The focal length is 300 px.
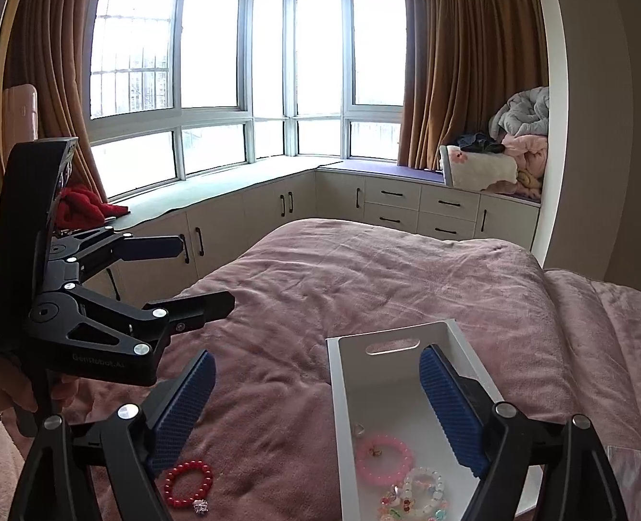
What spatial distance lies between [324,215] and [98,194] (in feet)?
4.672

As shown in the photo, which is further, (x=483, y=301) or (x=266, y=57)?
(x=266, y=57)

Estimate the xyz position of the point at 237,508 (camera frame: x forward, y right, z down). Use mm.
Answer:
(240, -95, 283)

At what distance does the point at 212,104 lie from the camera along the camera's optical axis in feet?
5.924

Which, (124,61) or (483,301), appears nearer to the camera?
(483,301)

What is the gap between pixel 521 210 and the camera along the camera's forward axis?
4.481 ft

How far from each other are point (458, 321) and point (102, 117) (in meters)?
1.752

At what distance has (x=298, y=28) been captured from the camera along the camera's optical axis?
2.105 m

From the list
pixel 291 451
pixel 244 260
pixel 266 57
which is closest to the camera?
pixel 291 451

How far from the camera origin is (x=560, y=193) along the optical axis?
98.0 cm

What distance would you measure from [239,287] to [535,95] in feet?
6.519

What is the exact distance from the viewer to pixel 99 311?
118 millimetres

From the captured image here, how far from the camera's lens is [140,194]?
143.6 cm

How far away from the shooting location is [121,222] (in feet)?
3.103

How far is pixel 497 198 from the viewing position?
141.9 cm

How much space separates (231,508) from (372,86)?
2.556 metres

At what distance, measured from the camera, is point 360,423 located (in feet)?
1.173

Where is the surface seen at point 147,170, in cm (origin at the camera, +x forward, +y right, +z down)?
(151.2, -104.2, -55.5)

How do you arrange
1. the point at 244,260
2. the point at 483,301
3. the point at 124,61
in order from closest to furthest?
the point at 483,301 → the point at 244,260 → the point at 124,61

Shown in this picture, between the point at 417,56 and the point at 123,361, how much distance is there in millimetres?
2312

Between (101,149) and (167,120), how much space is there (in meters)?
0.449

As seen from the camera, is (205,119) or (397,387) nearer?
(397,387)

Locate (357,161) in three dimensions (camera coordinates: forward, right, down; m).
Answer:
(2.172, 0.284, -0.756)
